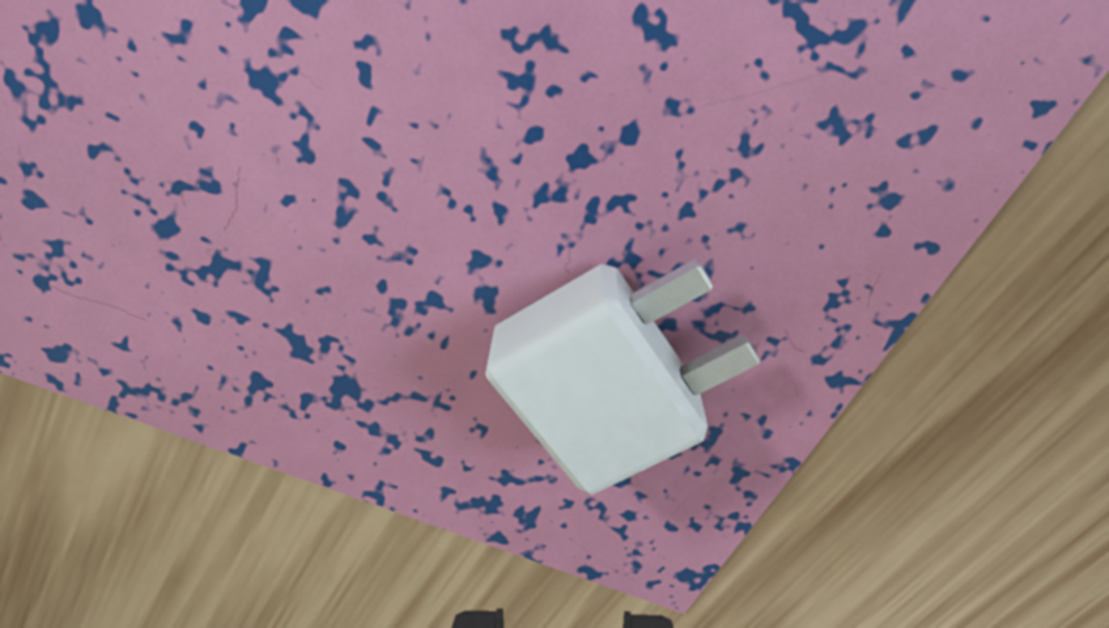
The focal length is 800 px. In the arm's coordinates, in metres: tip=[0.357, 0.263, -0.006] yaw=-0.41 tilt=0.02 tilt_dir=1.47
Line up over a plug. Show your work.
Plug: at (610, 373)
Where the gripper would land: (568, 433)
Offset right in the picture ≈ 0.008 m
Offset up in the picture ≈ 0.016 m
Picture right, in the arm's axes = (cos(yaw), sin(yaw)) = (cos(-0.41), sin(-0.41)) = (0.917, -0.399)
Picture up, in the arm's axes = (-sin(yaw), cos(yaw)) = (0.399, 0.917)
Move = offset right × picture right + offset up × picture up = 0.008 × (0.917, -0.399) + 0.016 × (0.399, 0.917) = (0.014, 0.011) m
Target = tip + move = (0.357, 0.263) + (0.014, 0.011) = (0.371, 0.274) m
Length of the move = √(0.014² + 0.011²) = 0.018 m
Lined up before the move (within 0.02 m)? 0.018 < 0.02, so yes
